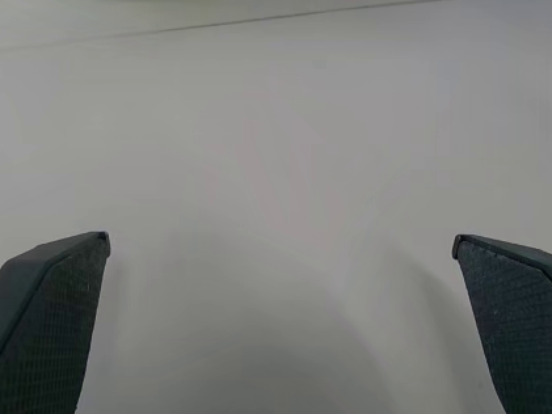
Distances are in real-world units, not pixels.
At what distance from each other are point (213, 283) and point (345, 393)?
0.125 ft

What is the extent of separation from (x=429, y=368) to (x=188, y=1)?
18.4 cm

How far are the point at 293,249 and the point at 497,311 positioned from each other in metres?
0.054

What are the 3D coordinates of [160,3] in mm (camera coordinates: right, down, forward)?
(-50, -89, 223)

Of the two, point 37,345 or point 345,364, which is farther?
point 345,364

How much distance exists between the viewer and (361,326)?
12.0cm

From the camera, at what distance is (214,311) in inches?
4.56

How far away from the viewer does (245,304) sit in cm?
11.9

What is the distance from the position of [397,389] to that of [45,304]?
0.075 meters

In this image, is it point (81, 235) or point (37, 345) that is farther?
point (81, 235)

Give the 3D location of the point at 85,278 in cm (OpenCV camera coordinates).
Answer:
(-3.3, 1.2, 8.7)

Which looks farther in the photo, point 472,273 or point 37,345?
point 472,273

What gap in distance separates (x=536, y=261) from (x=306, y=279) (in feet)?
0.182

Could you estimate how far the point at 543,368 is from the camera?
0.075m

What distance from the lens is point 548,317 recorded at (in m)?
0.076

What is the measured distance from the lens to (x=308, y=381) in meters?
0.109

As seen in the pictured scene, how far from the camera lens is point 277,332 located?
4.55 inches

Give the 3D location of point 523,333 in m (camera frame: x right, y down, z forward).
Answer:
(0.038, 0.019, 0.081)

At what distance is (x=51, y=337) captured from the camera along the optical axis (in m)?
0.071

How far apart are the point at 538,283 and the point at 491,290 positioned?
1.4 centimetres

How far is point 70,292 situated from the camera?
0.259ft
